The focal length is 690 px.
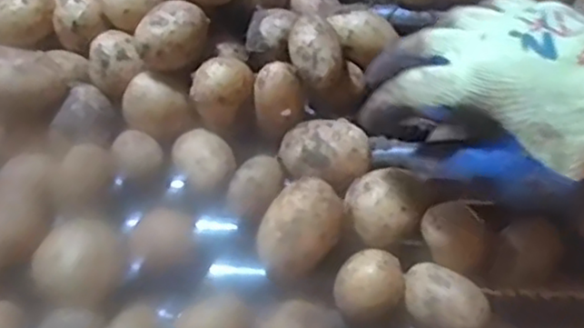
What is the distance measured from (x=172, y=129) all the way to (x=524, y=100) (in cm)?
23.7

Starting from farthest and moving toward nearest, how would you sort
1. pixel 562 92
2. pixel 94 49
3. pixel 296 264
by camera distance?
pixel 94 49
pixel 296 264
pixel 562 92

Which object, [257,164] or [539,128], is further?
[257,164]

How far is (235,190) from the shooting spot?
43.8cm

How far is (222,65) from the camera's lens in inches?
17.17

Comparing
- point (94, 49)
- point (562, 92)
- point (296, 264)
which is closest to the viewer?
point (562, 92)

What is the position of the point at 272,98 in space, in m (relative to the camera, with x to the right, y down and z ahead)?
(-0.013, -0.042, 0.446)

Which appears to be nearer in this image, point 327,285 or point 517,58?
point 517,58

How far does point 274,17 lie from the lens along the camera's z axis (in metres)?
0.479

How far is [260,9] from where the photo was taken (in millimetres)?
483

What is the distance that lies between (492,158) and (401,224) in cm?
9.1

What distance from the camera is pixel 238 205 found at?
44.2 cm

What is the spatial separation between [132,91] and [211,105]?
5.8cm

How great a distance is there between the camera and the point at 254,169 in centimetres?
43.6

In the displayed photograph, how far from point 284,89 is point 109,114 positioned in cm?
12.6

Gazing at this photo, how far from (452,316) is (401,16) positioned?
0.797 feet

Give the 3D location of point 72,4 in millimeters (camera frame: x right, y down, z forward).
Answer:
(-153, -110, 472)

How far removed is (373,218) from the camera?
41.8cm

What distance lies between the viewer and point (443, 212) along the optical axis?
0.398m

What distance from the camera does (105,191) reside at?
0.461m

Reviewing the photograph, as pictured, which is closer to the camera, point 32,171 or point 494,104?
point 494,104

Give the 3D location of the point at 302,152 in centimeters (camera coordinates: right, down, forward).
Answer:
(0.7, -0.8, 43.9)

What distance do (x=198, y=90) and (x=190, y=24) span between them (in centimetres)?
4.4
